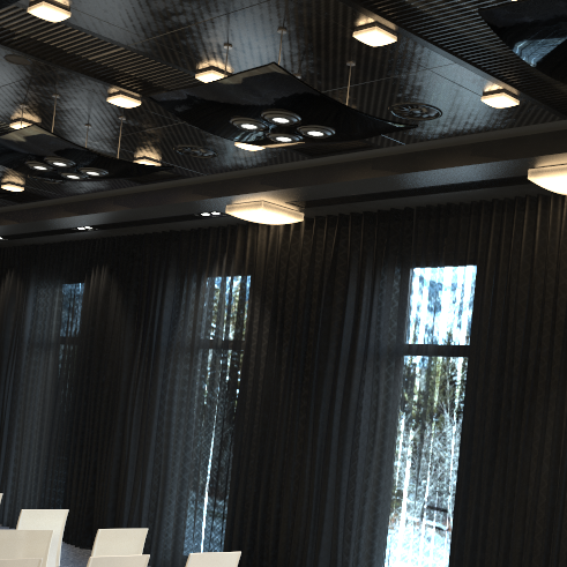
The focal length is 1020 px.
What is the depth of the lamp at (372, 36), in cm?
522.5
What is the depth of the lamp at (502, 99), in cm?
602.4
